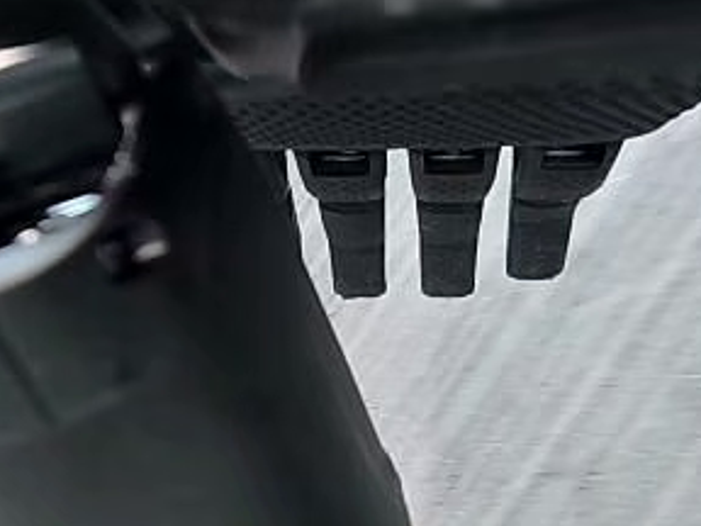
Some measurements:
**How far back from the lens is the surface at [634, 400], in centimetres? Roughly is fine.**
67 cm.

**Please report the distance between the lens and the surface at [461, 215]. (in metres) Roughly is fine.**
0.15 m.

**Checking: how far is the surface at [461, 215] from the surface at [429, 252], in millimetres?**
19 mm.

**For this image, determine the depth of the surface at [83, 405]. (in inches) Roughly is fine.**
2 in.

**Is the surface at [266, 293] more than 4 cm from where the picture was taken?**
Yes.

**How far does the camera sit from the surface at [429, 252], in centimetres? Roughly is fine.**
17 cm.

